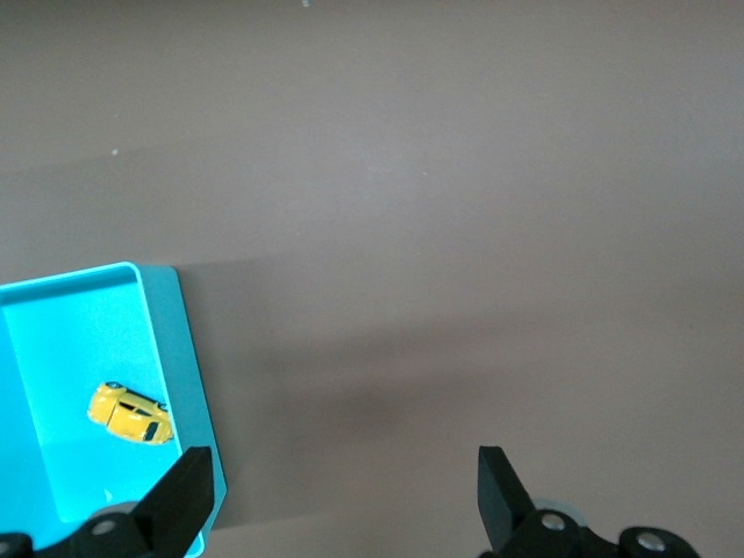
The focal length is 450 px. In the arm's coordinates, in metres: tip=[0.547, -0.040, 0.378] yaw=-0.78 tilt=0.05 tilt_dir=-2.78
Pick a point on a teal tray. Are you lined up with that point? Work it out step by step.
Teal tray: pixel (185, 384)
Spot straight below the gripper: (373, 293)
Gap right in the image ≈ -0.213 m
Gap up in the image ≈ -0.091 m
Image right, in the arm's axes = (cos(yaw), sin(yaw)) = (cos(-0.78), sin(-0.78)) = (0.711, -0.703)
Image up, in the arm's axes = (-sin(yaw), cos(yaw)) = (0.703, 0.711)
Move = gap right × image right + gap up × image up = -0.213 × (0.711, -0.703) + (-0.091) × (0.703, 0.711) = (-0.215, 0.085) m
Target = tip + move = (0.547, -0.040) + (-0.215, 0.085) = (0.332, 0.045) m
Distance to move = √((-0.215)² + 0.085²) = 0.231 m
Lined up (within 0.02 m)? 0.231 ≥ 0.02, so no
